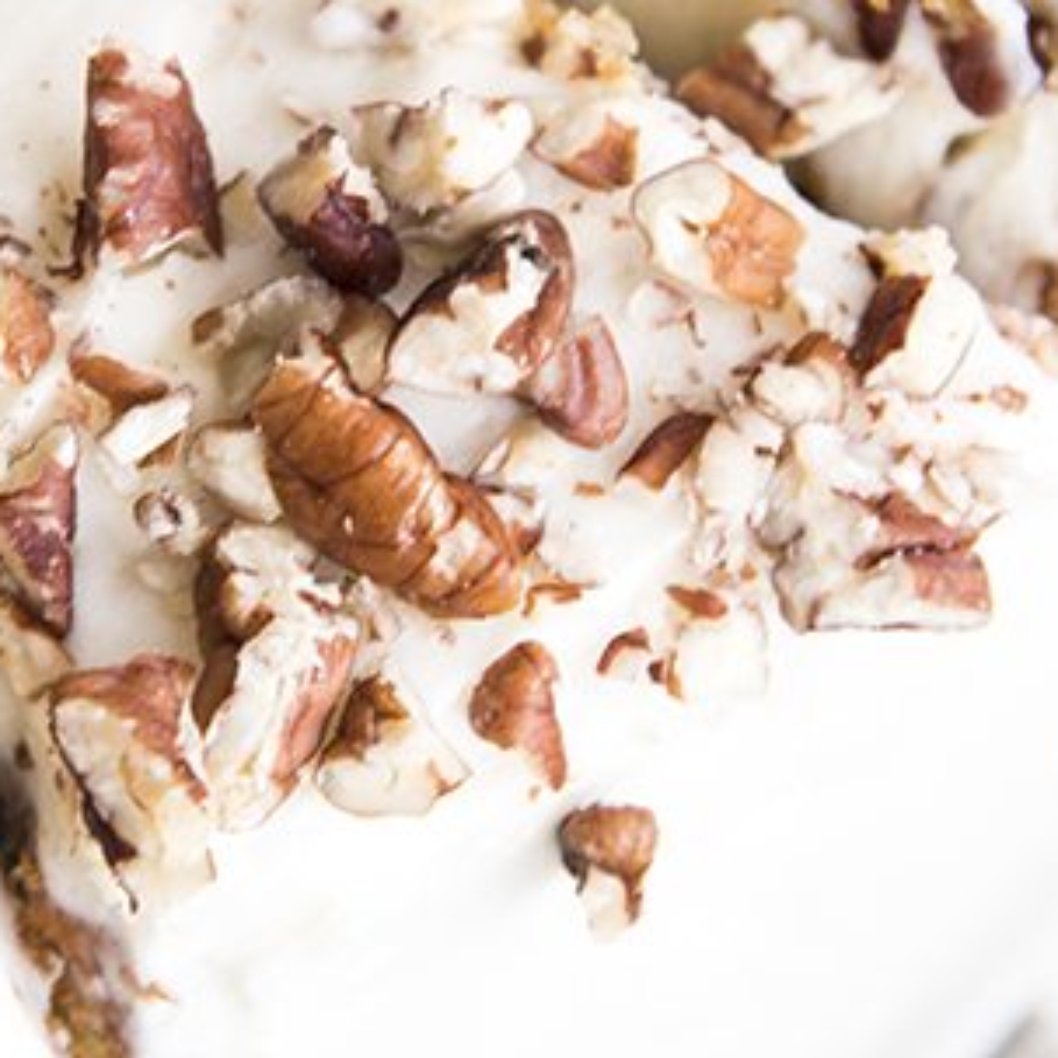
Input: Estimate the distance that separates the pecan piece at pixel (x=382, y=494) and the spot at (x=127, y=144). A rough figure will do.
Output: 3 cm
Input: how far away is the cake slice at pixel (x=368, y=532) from the camera in this shot
[A] 33 cm [B] 16 cm
Output: A
Input: If you stretched a string from the spot at (x=298, y=371) straight to the spot at (x=186, y=441), how long would it be? A rough figure will do.
Output: 1 cm
Input: Depth of the pecan piece at pixel (x=382, y=494) from the viewer?
[A] 33 cm [B] 129 cm [C] 17 cm [D] 66 cm
Output: A
Input: What's the depth of the spot at (x=298, y=371) in this frame?
[A] 59 cm [B] 34 cm [C] 19 cm [D] 11 cm
Output: B
